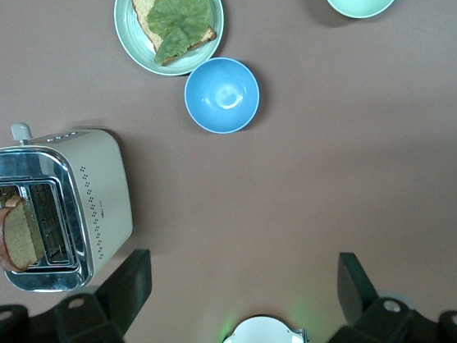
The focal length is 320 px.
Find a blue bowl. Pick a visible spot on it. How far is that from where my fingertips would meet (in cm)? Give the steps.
Where the fingertips would meet: pixel (245, 269), depth ~ 16.4 cm
Blue bowl: pixel (221, 90), depth ~ 60.6 cm
Ahead = object depth - fingertip depth = 60.6 - 16.4 = 44.2 cm
Right of the fingertips ~ -7.2 cm
Down from the fingertips ~ -17.4 cm
Straight-line distance = sqrt(ahead**2 + right**2 + down**2) = sqrt(44.2**2 + (-7.2)**2 + (-17.4)**2) = 48.0 cm
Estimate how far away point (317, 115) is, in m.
0.625
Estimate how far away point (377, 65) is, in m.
0.600
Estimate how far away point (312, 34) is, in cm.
59.1
